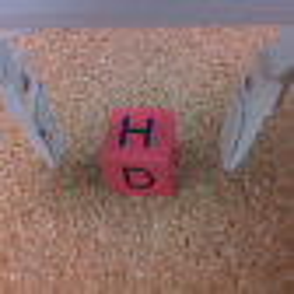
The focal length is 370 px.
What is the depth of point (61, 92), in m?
0.267
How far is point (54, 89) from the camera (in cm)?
27.0
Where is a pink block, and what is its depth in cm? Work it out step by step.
Location: (138, 159)
Endpoints: (138, 110), (138, 194)
Apparent size = 194 − 110 = 84 px
True size ≈ 4.5 cm
Depth = focal length × true size ÷ apparent size = 370 × 4.5 ÷ 84 = 19.8 cm
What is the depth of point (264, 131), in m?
0.227
